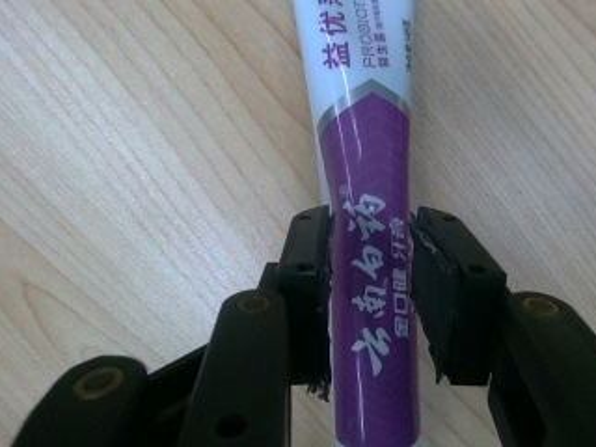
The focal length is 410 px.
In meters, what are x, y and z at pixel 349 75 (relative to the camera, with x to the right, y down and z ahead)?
(0.015, -0.044, 0.118)

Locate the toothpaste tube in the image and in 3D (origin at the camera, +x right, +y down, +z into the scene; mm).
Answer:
(367, 231), at (20, 2, 112)

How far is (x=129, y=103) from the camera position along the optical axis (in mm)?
144

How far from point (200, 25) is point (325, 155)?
0.209 feet

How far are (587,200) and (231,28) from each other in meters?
0.141

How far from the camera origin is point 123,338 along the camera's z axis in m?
0.152

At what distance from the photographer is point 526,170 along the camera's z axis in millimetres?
139

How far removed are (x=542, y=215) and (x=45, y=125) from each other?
0.179 meters

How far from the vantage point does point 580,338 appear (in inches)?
2.32

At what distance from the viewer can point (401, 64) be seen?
121 mm

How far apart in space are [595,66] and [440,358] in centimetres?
12.5

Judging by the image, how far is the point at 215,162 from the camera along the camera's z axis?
0.144 metres

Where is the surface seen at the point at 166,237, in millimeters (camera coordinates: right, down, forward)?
(-46, 5, 148)

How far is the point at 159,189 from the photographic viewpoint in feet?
0.479

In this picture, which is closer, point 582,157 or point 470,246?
point 470,246

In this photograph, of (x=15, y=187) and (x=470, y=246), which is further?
(x=15, y=187)

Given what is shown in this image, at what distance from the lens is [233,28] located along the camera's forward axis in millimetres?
139
